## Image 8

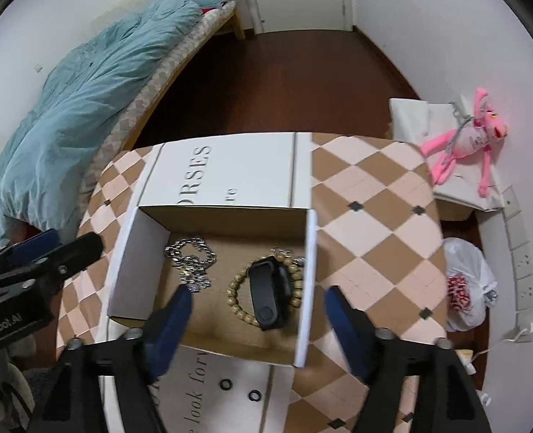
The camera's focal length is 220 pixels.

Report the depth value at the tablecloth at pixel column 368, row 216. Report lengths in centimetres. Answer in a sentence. Its depth is about 23.8 centimetres.
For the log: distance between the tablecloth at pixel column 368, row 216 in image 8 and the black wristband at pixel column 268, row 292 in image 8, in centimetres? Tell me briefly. 14.7 centimetres
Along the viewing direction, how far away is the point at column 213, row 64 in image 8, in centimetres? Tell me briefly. 143.1 centimetres from the camera.
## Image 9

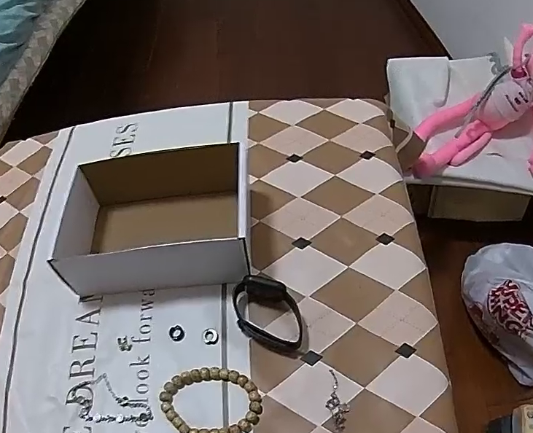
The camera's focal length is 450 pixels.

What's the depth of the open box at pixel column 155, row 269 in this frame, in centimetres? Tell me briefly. 39.8 centimetres from the camera.
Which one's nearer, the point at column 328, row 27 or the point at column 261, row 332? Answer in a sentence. The point at column 261, row 332 sits closer.
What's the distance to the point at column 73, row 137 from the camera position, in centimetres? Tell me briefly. Looks like 59.1 centimetres.
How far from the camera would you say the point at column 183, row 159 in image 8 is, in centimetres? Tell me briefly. Somewhere near 32.6 centimetres.
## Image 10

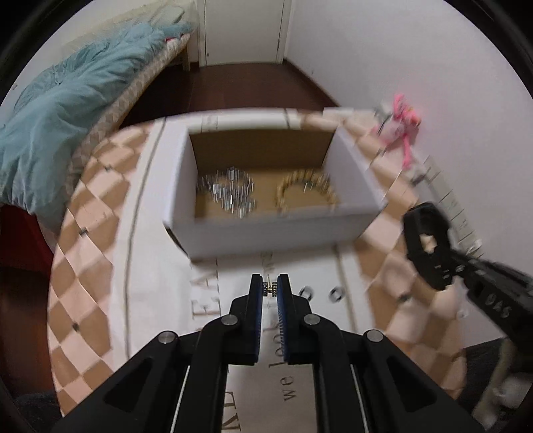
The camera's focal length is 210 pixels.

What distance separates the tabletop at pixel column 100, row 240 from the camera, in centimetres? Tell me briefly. 19.0 centimetres or so.
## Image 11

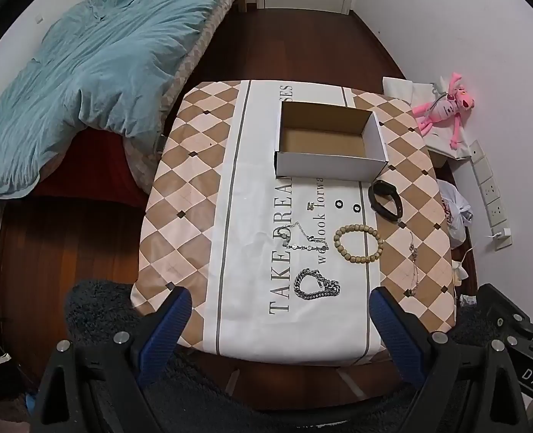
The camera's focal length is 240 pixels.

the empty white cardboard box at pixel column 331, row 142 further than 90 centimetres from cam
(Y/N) N.
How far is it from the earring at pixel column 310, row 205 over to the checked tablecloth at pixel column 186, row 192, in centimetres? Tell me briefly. Around 21.7 centimetres.
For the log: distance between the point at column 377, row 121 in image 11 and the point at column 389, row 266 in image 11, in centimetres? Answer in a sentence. It comes to 25.7 centimetres.
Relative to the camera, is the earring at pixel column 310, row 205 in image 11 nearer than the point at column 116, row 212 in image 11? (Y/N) Y.
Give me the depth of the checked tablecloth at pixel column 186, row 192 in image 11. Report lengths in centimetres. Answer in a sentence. It's 39.7 centimetres away.
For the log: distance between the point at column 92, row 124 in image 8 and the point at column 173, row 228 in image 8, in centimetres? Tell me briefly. About 38.6 centimetres.
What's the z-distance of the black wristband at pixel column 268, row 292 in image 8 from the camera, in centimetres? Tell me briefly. Roughly 16.9 centimetres from the viewpoint.
